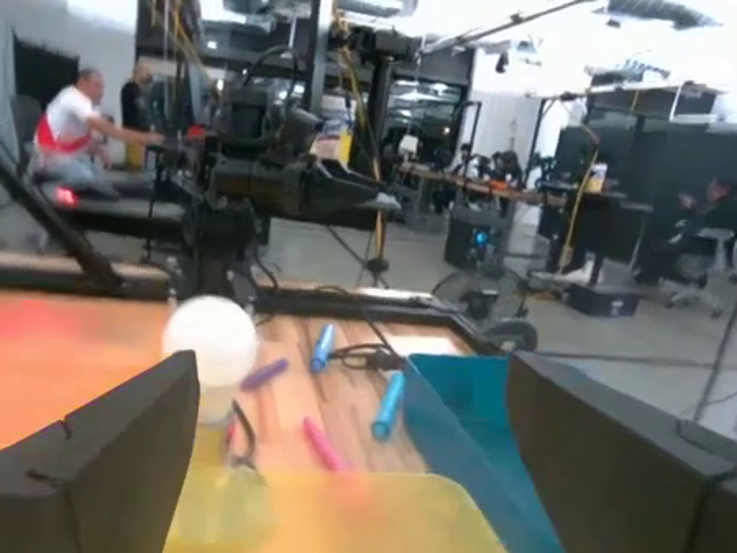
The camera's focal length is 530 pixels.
The photo places the spot at pixel 678,511 at a depth of 7 cm.
Comparing the spot at pixel 102,138 and the spot at pixel 404,143, the smaller distance from the camera belongs to the spot at pixel 102,138.
The spot at pixel 102,138 lies at a distance from the spot at pixel 693,521 of about 423 cm.
In the real scene, the spot at pixel 678,511 and the spot at pixel 629,283 are separated by 551 cm, point to point.
